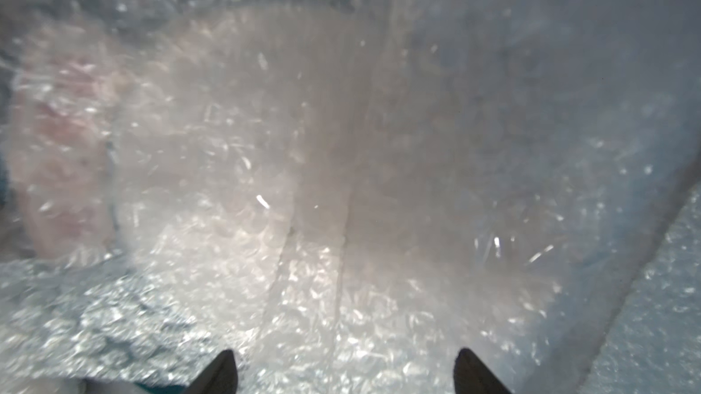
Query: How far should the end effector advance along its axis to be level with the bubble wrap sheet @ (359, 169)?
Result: 5.8 cm
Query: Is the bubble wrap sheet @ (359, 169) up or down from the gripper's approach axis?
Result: up
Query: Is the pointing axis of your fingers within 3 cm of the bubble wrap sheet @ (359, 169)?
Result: no
